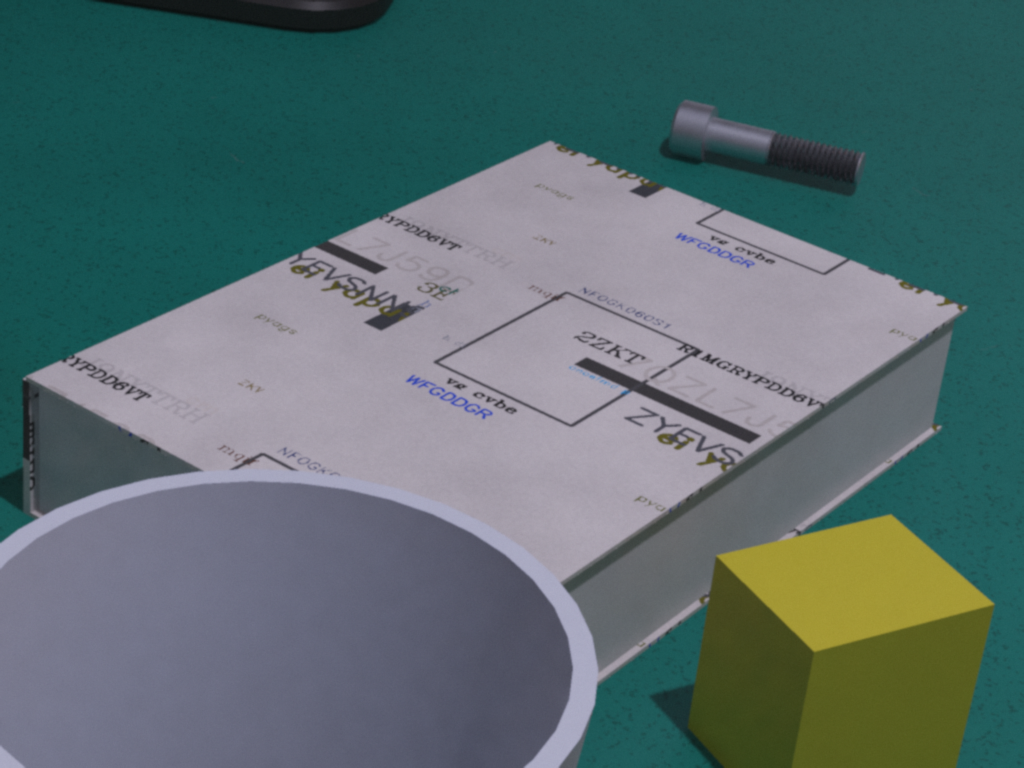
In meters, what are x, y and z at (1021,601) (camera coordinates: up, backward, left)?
(-0.045, -0.485, -0.105)

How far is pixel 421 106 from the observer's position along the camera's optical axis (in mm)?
678

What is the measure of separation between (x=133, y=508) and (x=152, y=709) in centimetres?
3.1

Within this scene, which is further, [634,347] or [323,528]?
[634,347]

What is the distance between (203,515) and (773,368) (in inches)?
8.20

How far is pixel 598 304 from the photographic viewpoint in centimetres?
51.1

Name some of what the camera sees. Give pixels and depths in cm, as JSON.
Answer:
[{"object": "block", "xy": [838, 653], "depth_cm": 39.9}, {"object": "bolt", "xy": [758, 145], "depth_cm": 65.2}]

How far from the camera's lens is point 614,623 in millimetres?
445

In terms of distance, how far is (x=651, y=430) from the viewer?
46.7cm

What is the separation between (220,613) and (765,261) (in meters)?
0.25

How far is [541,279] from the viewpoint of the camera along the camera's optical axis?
1.703 ft

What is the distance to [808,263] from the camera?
53.9cm

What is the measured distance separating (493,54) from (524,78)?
0.063 ft

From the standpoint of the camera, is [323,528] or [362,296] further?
[362,296]

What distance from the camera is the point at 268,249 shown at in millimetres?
590

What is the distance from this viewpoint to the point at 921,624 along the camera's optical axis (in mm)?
406

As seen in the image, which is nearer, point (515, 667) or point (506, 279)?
point (515, 667)

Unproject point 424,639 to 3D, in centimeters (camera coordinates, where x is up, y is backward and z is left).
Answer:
(-3.4, -31.3, 1.2)
